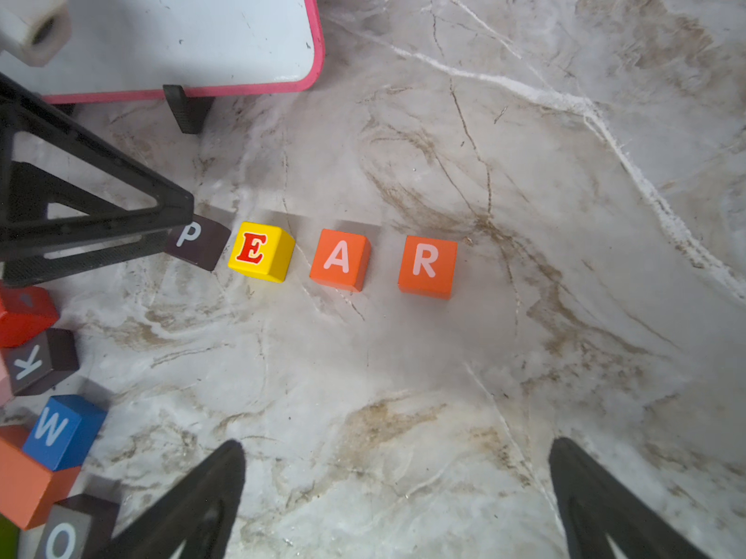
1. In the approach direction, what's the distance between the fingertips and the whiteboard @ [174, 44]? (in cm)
Looks like 19 centimeters.
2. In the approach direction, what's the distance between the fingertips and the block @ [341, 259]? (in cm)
Looks like 11 centimeters.
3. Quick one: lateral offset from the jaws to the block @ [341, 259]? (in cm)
For the block @ [341, 259]: 3 centimeters to the left.
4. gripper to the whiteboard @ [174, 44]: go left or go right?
Left, judging by the image.
